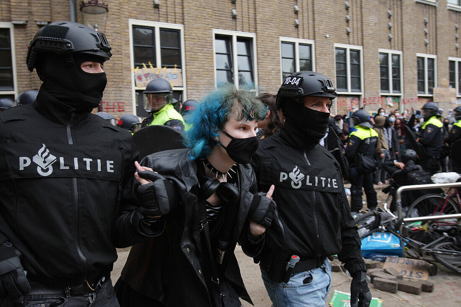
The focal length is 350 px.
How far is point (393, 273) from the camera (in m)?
4.324
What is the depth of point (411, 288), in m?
4.027
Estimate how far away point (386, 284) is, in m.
4.055
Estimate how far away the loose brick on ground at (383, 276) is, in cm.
420.3
